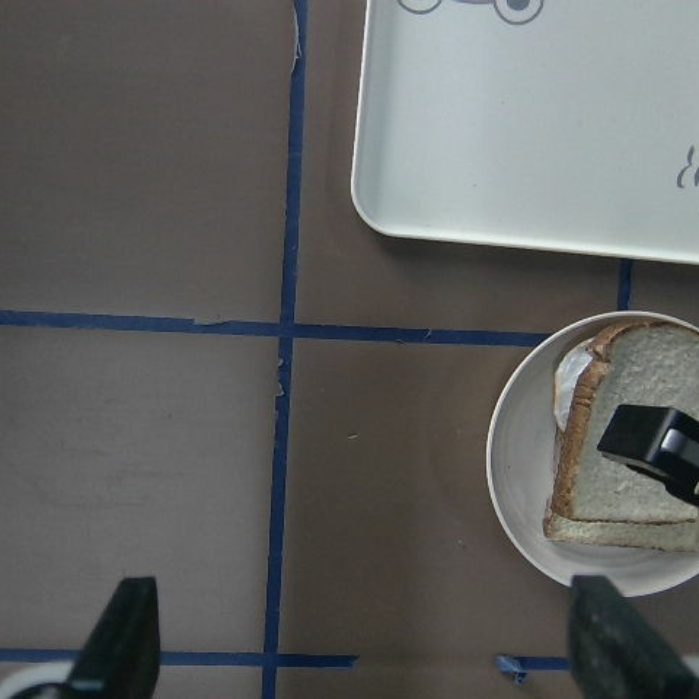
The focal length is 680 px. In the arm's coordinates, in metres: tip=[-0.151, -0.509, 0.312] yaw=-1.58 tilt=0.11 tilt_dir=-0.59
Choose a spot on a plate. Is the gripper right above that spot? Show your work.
Plate: at (520, 447)
Going straight down, the gripper lands at: (300, 425)
Offset right in the picture ~ 0.156 m
Offset up in the picture ~ -0.020 m
Picture right, in the arm's axes = (cos(yaw), sin(yaw)) = (cos(-1.58), sin(-1.58)) = (-0.009, -1.000)
Picture up, in the arm's axes = (-sin(yaw), cos(yaw)) = (1.000, -0.009)
Move = offset right * picture right + offset up * picture up = 0.156 * (-0.009, -1.000) + (-0.020) * (1.000, -0.009) = (-0.021, -0.156) m
Target = tip + move = (-0.151, -0.509) + (-0.021, -0.156) = (-0.172, -0.665) m
Distance to move = sqrt((-0.021)**2 + (-0.156)**2) = 0.157 m
Lined up (within 0.02 m)? 0.157 >= 0.02, so no
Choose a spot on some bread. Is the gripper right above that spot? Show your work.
Bread: at (648, 363)
Going straight down, the gripper lands at: (300, 425)
Offset right in the picture ~ 0.225 m
Offset up in the picture ~ 0.040 m
Picture right, in the arm's axes = (cos(yaw), sin(yaw)) = (cos(-1.58), sin(-1.58)) = (-0.009, -1.000)
Picture up, in the arm's axes = (-sin(yaw), cos(yaw)) = (1.000, -0.009)
Move = offset right * picture right + offset up * picture up = 0.225 * (-0.009, -1.000) + 0.040 * (1.000, -0.009) = (0.038, -0.225) m
Target = tip + move = (-0.151, -0.509) + (0.038, -0.225) = (-0.113, -0.734) m
Distance to move = sqrt(0.038**2 + (-0.225)**2) = 0.228 m
Lined up (within 0.02 m)? 0.228 >= 0.02, so no
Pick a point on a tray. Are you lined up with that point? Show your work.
Tray: at (590, 127)
Going straight down, the gripper lands at: (300, 425)
Offset right in the picture ~ 0.208 m
Offset up in the picture ~ 0.205 m
Picture right, in the arm's axes = (cos(yaw), sin(yaw)) = (cos(-1.58), sin(-1.58)) = (-0.009, -1.000)
Picture up, in the arm's axes = (-sin(yaw), cos(yaw)) = (1.000, -0.009)
Move = offset right * picture right + offset up * picture up = 0.208 * (-0.009, -1.000) + 0.205 * (1.000, -0.009) = (0.203, -0.210) m
Target = tip + move = (-0.151, -0.509) + (0.203, -0.210) = (0.052, -0.719) m
Distance to move = sqrt(0.203**2 + (-0.210)**2) = 0.292 m
Lined up (within 0.02 m)? 0.292 >= 0.02, so no
